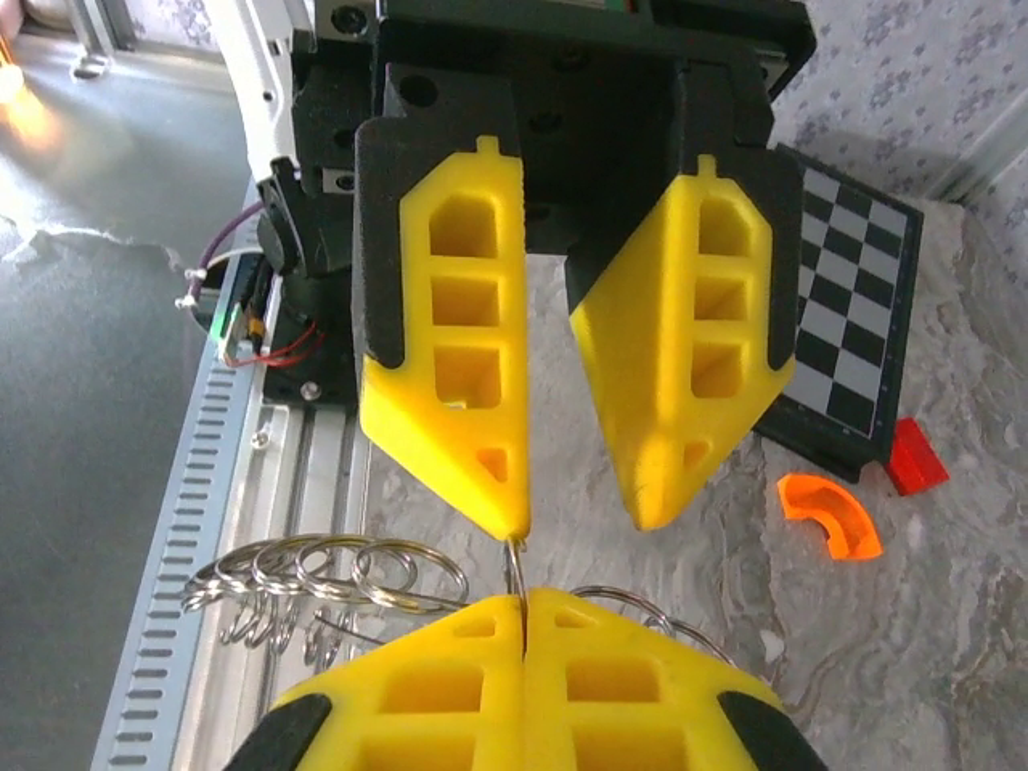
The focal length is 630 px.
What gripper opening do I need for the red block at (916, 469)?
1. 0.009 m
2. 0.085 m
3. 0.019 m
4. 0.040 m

4

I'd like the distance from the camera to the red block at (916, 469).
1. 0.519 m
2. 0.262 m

1

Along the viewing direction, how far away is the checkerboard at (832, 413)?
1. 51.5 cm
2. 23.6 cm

1

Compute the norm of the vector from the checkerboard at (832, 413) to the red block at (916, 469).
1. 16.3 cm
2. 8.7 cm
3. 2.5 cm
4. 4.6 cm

2

